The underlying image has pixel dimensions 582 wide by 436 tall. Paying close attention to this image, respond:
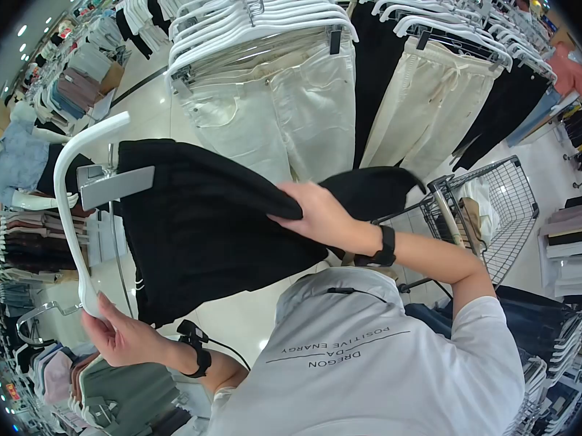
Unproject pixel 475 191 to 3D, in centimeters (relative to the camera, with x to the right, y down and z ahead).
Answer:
(95.3, -14.9, 86.0)

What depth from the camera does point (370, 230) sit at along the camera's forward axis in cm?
33.6

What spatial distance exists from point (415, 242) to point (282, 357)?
0.268m

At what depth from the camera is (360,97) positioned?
58.4cm

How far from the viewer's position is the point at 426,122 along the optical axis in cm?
59.0

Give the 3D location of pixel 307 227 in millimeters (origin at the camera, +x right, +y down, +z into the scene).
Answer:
(24, 14, 341)

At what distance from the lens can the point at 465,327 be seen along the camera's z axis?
20.1 cm

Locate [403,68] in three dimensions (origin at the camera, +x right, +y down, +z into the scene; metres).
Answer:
(0.264, -0.360, 0.393)

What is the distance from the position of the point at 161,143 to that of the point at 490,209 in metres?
1.372

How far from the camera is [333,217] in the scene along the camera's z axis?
33.0 cm

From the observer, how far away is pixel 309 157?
2.677 feet

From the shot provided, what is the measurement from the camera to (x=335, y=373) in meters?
0.205

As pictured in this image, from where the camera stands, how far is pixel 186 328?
1.070 ft

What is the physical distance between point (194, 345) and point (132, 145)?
1.146 feet

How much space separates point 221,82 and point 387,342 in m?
0.484

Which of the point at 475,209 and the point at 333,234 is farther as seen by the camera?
the point at 475,209

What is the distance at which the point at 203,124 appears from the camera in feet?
1.427

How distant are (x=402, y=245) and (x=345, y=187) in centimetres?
20.7

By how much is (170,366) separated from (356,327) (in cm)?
27.5
